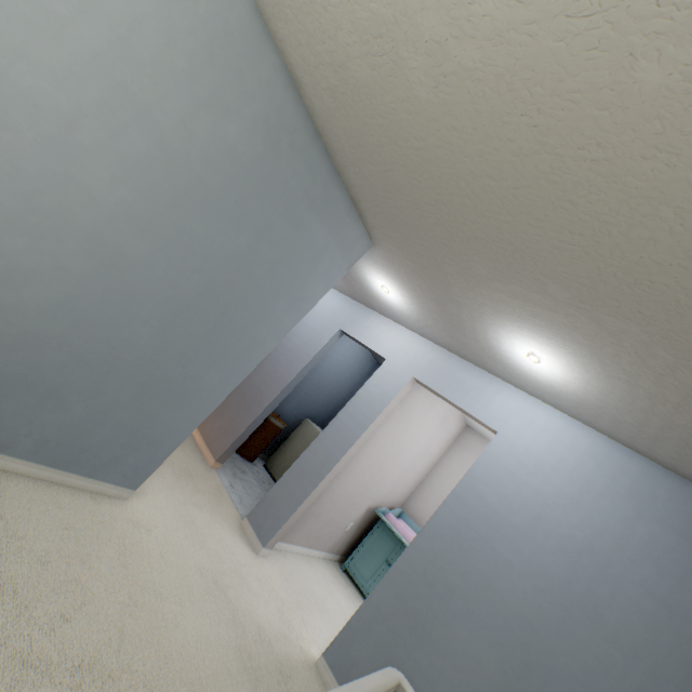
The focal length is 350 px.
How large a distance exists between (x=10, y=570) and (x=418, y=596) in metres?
2.24

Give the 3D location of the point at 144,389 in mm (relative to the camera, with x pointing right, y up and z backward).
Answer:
(-1208, -262, -2072)

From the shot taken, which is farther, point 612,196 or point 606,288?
point 606,288

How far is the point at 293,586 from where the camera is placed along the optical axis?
304 cm

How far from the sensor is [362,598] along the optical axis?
399cm

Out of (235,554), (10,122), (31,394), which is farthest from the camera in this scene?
(235,554)

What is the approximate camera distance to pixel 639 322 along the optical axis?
1.45 meters

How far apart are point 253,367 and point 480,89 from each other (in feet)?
6.60

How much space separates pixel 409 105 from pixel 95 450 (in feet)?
8.06

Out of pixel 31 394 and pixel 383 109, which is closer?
pixel 383 109

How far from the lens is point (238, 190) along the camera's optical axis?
75.4 inches

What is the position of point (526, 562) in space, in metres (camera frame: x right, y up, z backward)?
(1.15, -1.39, -2.21)

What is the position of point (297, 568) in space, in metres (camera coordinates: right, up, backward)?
(-0.47, -2.17, -3.39)

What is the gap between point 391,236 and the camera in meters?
2.38

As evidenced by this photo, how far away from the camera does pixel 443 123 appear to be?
1384 mm

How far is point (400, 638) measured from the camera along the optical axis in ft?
7.46

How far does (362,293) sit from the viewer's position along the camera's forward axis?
3.82m

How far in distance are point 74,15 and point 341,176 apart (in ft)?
4.53

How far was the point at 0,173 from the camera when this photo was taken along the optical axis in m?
1.35

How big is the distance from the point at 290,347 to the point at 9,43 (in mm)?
3285

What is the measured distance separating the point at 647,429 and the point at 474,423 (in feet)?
9.14

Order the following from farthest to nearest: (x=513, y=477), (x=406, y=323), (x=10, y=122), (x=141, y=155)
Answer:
(x=406, y=323) > (x=513, y=477) > (x=141, y=155) > (x=10, y=122)

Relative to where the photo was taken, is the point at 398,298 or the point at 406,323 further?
the point at 406,323
